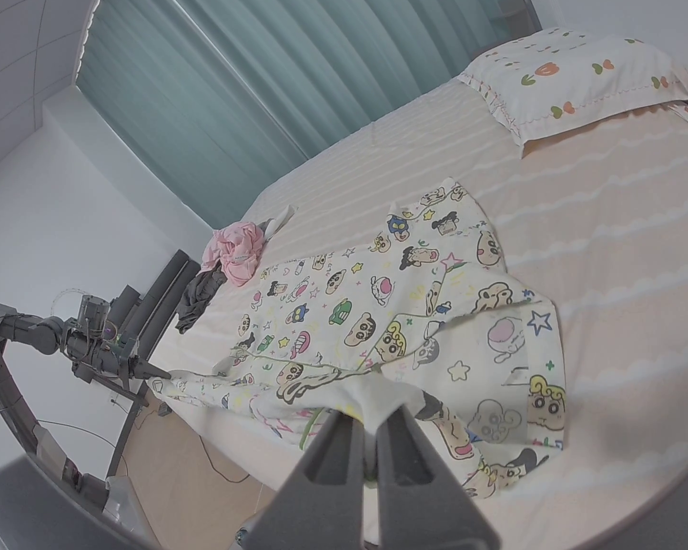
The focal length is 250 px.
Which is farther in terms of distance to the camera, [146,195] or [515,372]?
[146,195]

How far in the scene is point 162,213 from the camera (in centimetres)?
228.0

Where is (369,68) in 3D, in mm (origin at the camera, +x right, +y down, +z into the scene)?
(135, -1212, 1173)

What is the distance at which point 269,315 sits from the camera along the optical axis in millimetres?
531

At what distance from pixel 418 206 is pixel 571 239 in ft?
0.874

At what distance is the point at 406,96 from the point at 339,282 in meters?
1.410

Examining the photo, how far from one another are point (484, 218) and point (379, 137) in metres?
0.764

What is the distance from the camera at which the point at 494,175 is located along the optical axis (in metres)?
0.355

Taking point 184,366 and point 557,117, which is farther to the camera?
point 184,366

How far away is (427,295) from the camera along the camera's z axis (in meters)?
0.294

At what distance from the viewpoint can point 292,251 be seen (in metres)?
0.673

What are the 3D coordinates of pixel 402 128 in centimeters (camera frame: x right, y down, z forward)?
(21.0, -53.3, 79.8)

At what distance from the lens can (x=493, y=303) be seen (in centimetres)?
22.6

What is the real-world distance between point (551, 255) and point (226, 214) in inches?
108.70

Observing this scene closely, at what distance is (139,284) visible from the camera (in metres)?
2.108

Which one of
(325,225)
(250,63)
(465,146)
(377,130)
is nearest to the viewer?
(465,146)

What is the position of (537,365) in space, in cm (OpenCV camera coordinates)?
(16.4, 8.0, 17.0)

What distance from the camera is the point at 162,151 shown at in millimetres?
1947

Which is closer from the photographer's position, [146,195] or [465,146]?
[465,146]

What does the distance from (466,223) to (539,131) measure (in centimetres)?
22.3

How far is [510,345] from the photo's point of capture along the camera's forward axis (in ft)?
0.636

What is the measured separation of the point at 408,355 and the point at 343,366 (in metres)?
0.092

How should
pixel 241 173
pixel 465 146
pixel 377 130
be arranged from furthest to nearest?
pixel 241 173
pixel 377 130
pixel 465 146
